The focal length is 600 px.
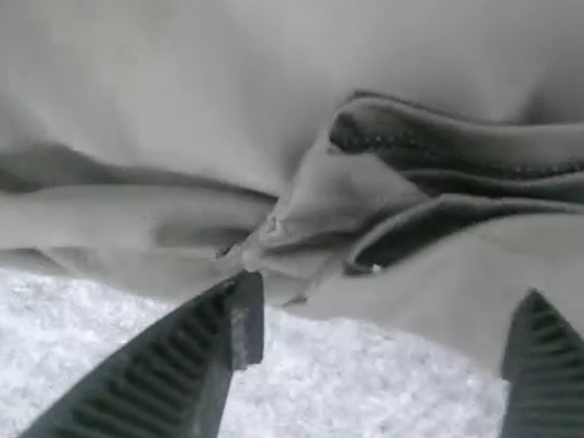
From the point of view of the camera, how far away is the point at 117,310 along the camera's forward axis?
20.0 centimetres

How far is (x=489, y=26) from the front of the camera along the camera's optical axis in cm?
13.6

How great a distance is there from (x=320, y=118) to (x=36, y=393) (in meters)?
0.16

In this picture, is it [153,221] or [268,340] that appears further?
[268,340]

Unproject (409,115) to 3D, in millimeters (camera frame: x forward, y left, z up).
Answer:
(139, -27, 24)

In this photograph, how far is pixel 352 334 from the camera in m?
0.20

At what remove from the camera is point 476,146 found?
0.467ft

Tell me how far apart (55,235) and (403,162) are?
3.54 inches

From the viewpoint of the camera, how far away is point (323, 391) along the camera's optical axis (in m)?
0.21

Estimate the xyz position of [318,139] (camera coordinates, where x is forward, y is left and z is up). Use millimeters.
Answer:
(146, -6, 19)

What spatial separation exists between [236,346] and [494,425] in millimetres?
133

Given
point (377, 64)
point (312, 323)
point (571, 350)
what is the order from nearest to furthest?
point (571, 350), point (377, 64), point (312, 323)

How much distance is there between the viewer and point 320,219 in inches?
6.12

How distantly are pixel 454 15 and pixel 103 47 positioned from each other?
8.5 cm

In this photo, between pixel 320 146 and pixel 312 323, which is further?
pixel 312 323

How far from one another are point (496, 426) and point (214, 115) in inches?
5.85

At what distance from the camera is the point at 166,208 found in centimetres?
15.6

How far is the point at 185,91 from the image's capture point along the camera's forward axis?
0.497ft

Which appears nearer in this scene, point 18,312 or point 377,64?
point 377,64

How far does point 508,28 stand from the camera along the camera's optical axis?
13.6 centimetres

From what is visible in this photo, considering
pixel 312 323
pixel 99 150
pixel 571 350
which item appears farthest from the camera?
pixel 312 323

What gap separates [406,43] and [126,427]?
10.0cm

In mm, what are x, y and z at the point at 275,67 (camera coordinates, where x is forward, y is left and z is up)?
(147, 4, 37)
